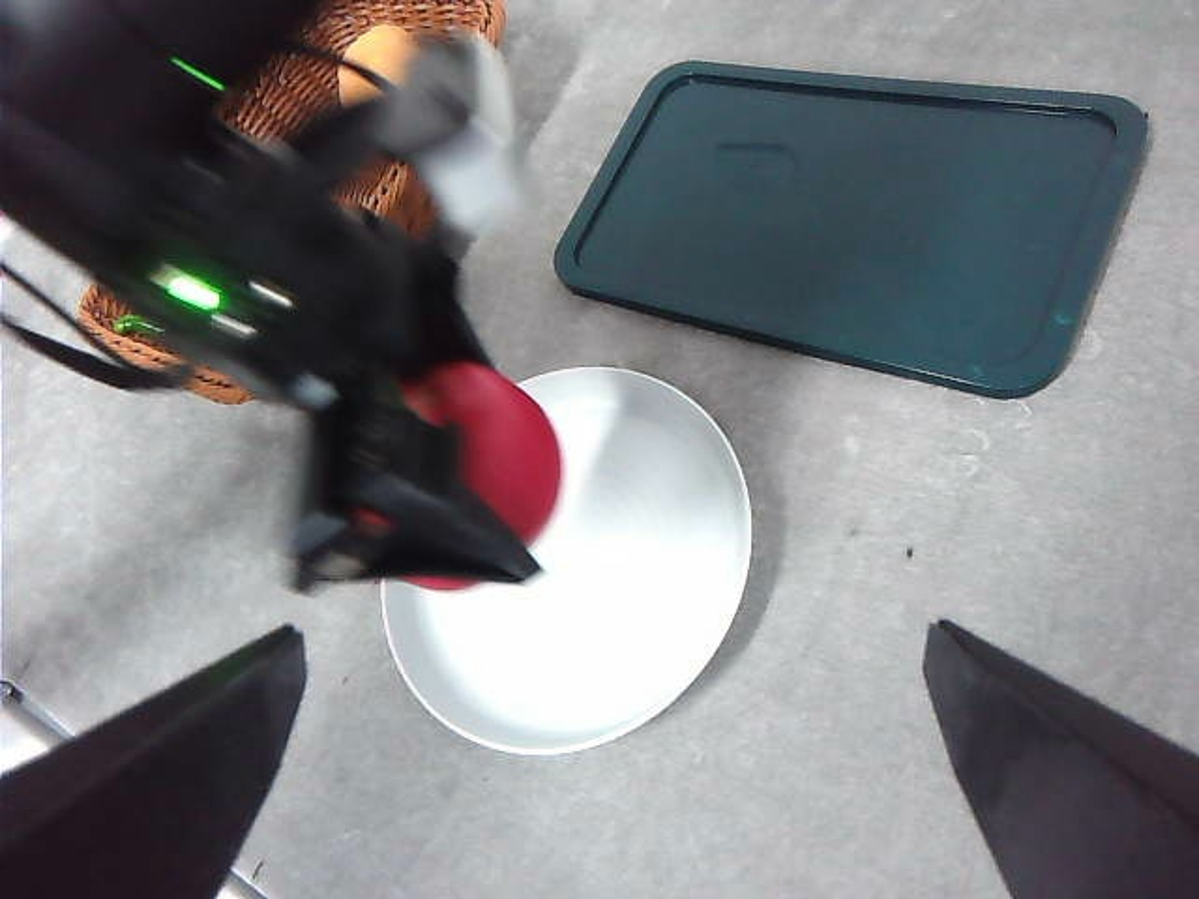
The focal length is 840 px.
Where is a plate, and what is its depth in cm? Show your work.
Location: (637, 618)
Edges: (469, 738), (696, 403)
Apparent size = sqrt((696 - 469)^2 + (738 - 403)^2) = 405 px
Actual size ≈ 18.4 cm
Distance from the camera = focal length * actual size / apparent size = 840 * 18.4 / 405 = 38.2 cm
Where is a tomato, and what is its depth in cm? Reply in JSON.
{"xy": [501, 452], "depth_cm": 27.6}
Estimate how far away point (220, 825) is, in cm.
10.1
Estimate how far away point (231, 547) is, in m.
0.491
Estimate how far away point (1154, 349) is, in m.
0.356
